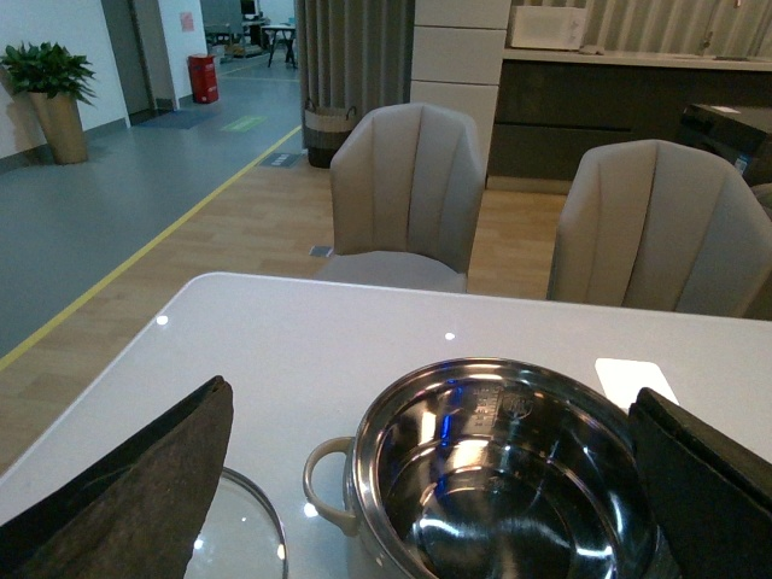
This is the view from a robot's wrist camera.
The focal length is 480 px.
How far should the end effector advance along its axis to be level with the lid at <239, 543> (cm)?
18.7 centimetres

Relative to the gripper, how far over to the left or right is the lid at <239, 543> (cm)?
left by 14.0 centimetres

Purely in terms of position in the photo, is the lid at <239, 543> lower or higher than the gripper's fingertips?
lower

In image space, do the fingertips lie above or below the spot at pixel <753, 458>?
above

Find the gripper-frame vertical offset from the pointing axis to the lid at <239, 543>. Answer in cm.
down by 34.1 centimetres

